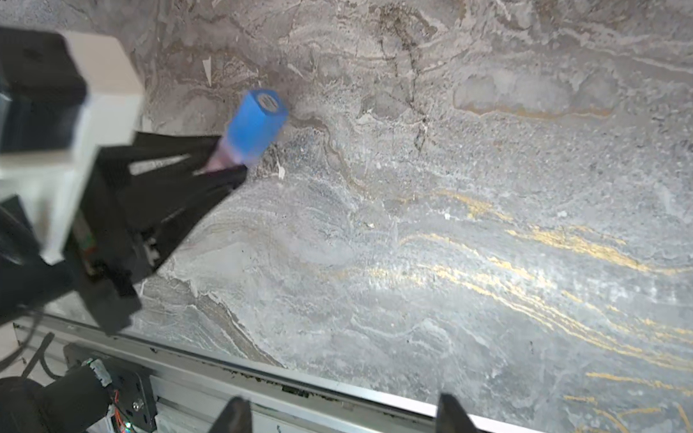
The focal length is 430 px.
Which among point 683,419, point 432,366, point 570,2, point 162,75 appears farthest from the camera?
point 162,75

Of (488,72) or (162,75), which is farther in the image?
(162,75)

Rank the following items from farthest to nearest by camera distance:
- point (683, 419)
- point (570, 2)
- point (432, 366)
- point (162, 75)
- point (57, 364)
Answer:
point (57, 364)
point (162, 75)
point (432, 366)
point (683, 419)
point (570, 2)

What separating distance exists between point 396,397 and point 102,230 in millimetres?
200

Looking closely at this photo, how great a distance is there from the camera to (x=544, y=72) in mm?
188

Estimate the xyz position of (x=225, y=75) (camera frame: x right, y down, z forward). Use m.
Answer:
(-0.088, -0.096, 0.302)

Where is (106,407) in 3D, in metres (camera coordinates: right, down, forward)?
(-0.276, 0.203, 0.515)

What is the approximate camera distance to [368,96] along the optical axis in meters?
0.24

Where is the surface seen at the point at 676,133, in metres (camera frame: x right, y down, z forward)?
(0.131, -0.031, 0.168)

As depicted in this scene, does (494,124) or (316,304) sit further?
(316,304)

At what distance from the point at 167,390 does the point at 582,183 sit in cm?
44.4

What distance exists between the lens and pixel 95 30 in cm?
38.2

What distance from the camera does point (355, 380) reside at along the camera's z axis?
307 millimetres

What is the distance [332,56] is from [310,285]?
0.482 feet

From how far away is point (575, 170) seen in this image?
0.631 ft

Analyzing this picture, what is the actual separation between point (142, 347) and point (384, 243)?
13.73 inches

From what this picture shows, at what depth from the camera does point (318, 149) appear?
273 mm

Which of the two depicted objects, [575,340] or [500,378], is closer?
[575,340]

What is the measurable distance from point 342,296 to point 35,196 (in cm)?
18.2

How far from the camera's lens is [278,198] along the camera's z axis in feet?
1.00

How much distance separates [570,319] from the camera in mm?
213

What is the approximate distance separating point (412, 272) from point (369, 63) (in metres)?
0.12

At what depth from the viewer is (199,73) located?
12.49 inches
